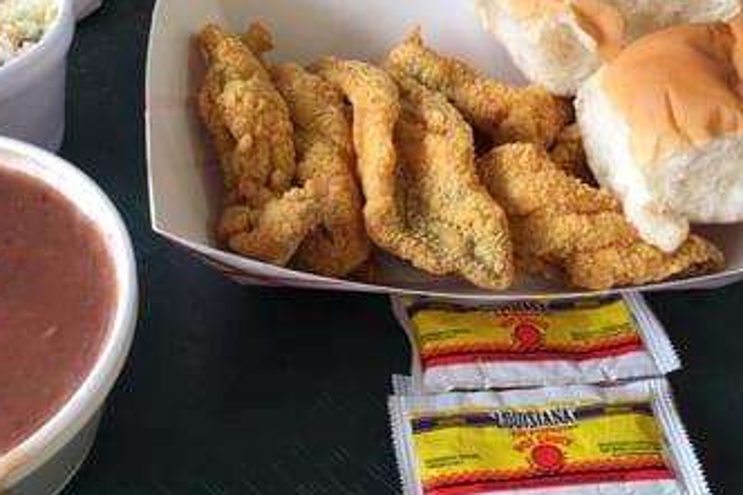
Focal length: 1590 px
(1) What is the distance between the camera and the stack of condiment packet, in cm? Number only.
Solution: 37.5
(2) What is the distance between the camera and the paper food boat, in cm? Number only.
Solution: 46.5
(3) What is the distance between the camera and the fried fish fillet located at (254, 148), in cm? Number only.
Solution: 40.7
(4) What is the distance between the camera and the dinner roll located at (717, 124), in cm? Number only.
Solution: 39.4
